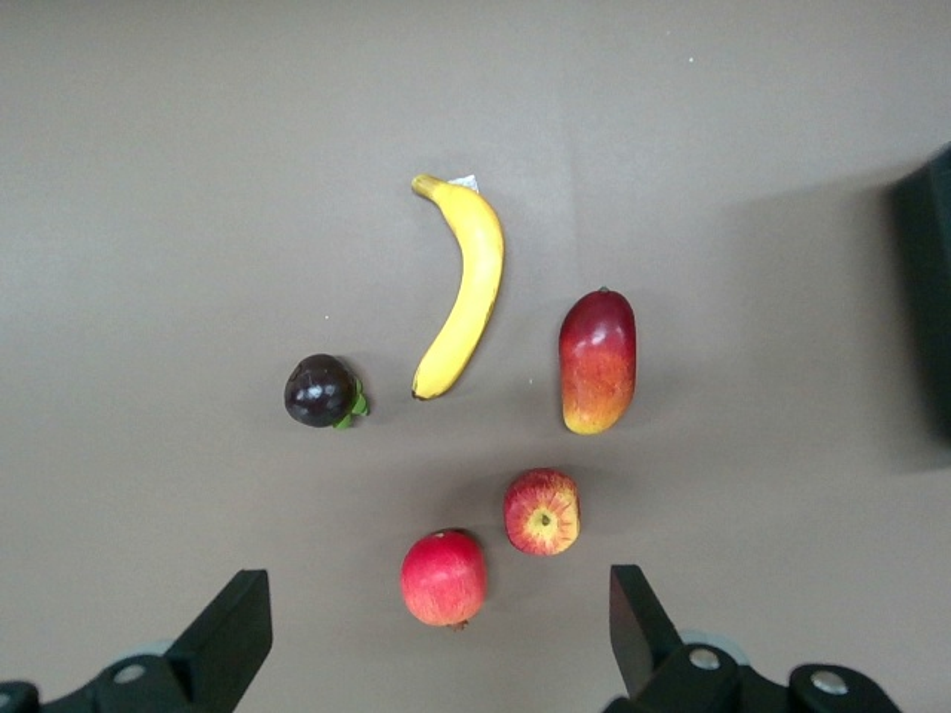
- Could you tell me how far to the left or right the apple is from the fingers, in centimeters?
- Right 6.2 cm
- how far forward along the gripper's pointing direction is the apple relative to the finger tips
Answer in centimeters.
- 30.0 cm
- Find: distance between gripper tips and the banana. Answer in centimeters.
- 33.5 cm
